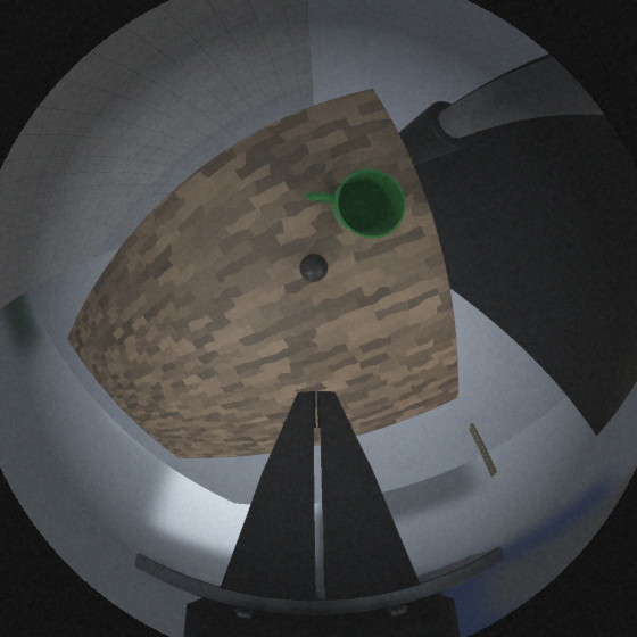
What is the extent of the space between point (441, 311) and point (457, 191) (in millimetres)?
490

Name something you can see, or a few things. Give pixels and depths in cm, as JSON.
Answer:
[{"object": "ball", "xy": [313, 267], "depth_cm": 30.0}, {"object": "mug", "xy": [366, 203], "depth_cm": 29.0}]

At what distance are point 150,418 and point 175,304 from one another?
1.837ft

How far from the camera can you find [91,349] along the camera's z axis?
0.445 metres

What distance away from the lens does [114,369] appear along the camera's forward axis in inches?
18.70

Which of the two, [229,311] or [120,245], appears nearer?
[229,311]

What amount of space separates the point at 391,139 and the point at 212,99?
48.7 cm

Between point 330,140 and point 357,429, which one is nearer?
point 330,140

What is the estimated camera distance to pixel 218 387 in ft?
1.555

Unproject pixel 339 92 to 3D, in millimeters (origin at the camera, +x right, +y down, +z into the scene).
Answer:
(118, -1265, 752)

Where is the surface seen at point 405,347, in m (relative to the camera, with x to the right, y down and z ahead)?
(0.175, 0.058, 0.415)

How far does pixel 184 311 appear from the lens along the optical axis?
37.9 centimetres

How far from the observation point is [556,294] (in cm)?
28.8

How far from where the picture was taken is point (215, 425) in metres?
0.558

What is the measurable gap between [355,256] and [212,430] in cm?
64.7

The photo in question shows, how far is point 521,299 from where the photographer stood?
0.441 m

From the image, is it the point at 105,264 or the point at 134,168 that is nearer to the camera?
the point at 134,168

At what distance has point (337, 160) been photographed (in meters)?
0.263
